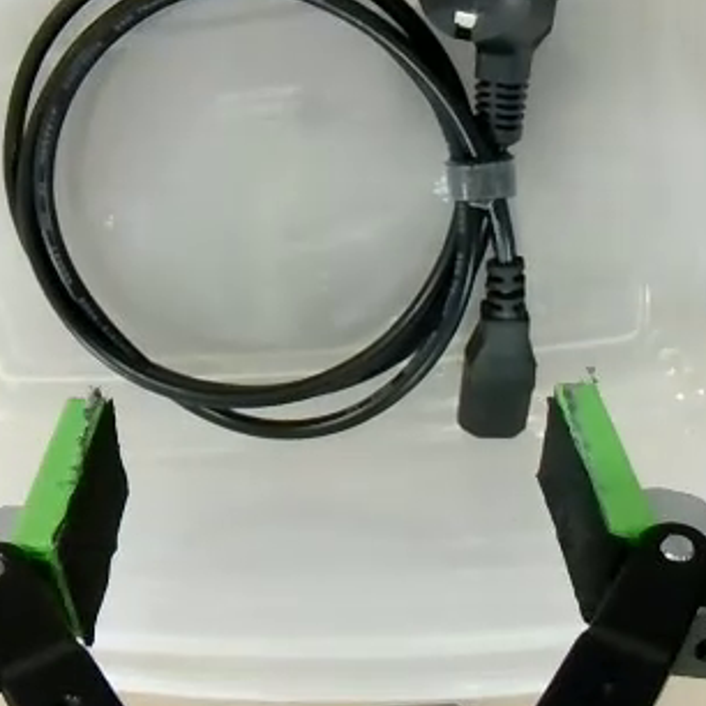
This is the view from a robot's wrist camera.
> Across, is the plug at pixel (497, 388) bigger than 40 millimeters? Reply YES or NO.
NO
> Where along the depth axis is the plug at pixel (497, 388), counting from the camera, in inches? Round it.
roughly 10 inches
